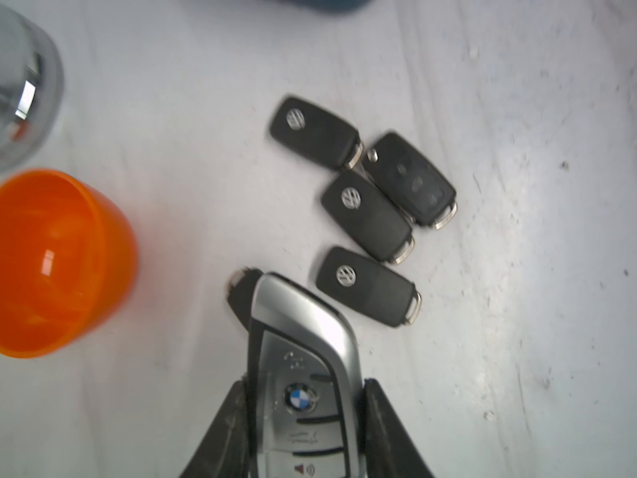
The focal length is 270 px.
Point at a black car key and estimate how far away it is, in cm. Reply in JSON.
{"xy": [353, 201], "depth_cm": 17.8}
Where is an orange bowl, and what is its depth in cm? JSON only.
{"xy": [51, 247], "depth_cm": 20.8}
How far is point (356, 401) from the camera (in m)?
0.078
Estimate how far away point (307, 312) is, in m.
0.080
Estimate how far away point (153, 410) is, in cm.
20.5
